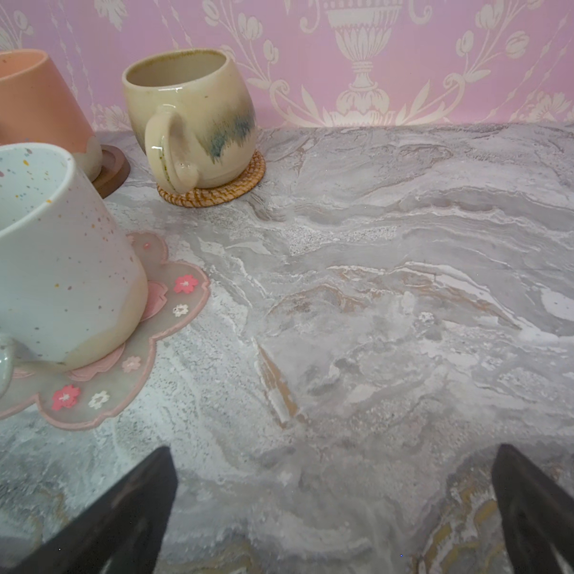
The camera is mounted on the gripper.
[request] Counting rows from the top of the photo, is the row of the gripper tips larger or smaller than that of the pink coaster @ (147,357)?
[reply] Larger.
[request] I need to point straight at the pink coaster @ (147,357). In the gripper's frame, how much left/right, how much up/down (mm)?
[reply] Left by 113mm, down by 44mm.
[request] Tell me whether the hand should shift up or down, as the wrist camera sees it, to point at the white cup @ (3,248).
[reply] Up.
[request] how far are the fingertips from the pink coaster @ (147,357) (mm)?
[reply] ~157mm.
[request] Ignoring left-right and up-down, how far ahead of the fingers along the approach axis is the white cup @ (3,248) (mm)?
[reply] ~62mm.
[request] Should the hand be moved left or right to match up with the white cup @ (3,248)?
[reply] Left.
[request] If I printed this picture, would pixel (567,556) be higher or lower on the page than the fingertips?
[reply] Lower.
